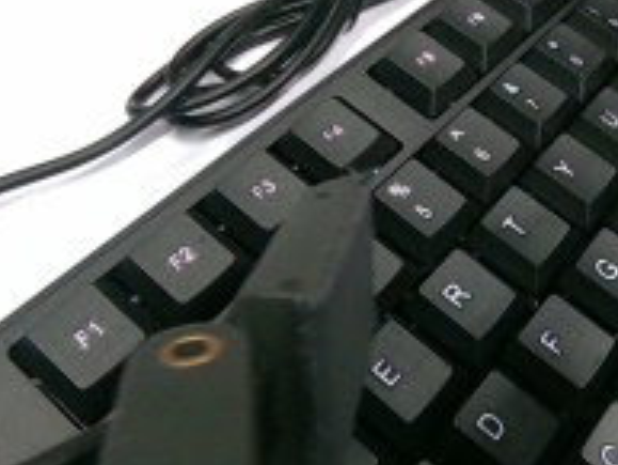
<question>Give me the depth of pixel (587,213). Report lengths in inches.</question>
<answer>5.2 inches</answer>
<question>Of the two, pixel (206,386) and pixel (392,242), which one is farther back?</question>
<answer>pixel (392,242)</answer>
<question>What's the as-the-crow-flies distance from pixel (440,145) to pixel (392,242), in inches?</question>
<answer>0.9 inches</answer>
<question>Is distance camera to pixel (315,107) smaller than 3 inches? Reply YES or NO.</question>
<answer>NO</answer>
<question>What's the difference between how far pixel (440,145) is and how far pixel (65,460) is from the camera, in inches?</question>
<answer>2.8 inches</answer>
<question>distance from pixel (587,213) to pixel (228,396), in inches?</question>
<answer>3.7 inches</answer>
<question>In this picture, how far from the camera is pixel (228,396), in inches?</question>
<answer>2.6 inches</answer>
